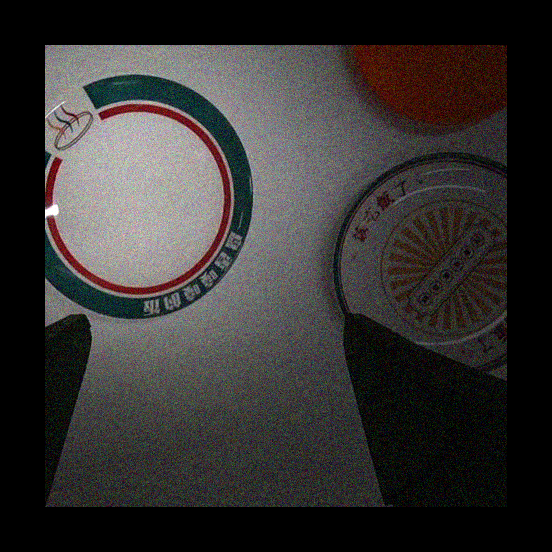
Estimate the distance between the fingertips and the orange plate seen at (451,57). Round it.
33 centimeters

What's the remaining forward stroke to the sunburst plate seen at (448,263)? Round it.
15 centimeters

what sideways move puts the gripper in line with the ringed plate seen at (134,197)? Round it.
Left 7 centimeters

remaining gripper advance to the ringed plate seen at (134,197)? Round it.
20 centimeters

